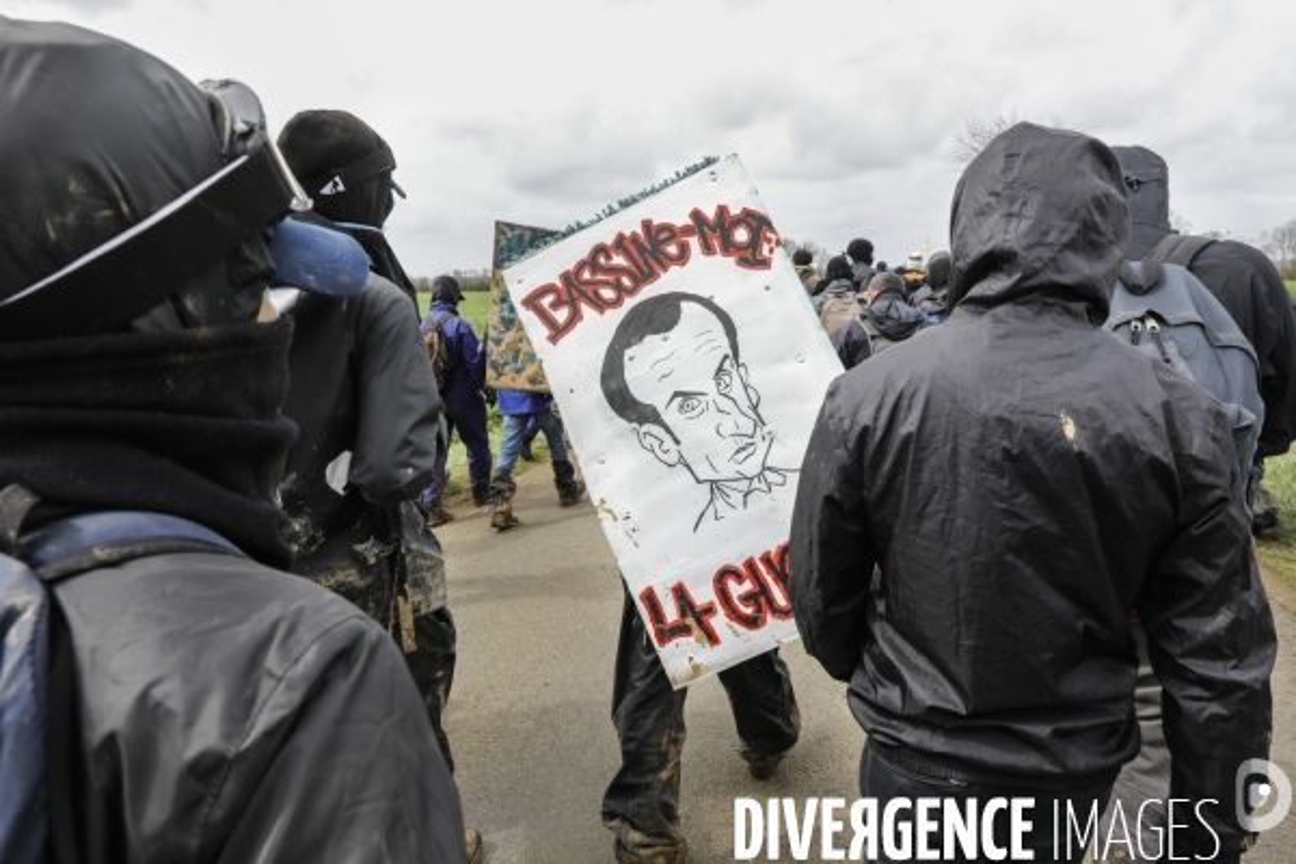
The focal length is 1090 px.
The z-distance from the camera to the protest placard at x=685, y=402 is 196 cm.
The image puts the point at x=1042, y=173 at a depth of 141 cm.
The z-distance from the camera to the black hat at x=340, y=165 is 198 cm.
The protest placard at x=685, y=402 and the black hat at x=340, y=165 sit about 76 cm from each other.
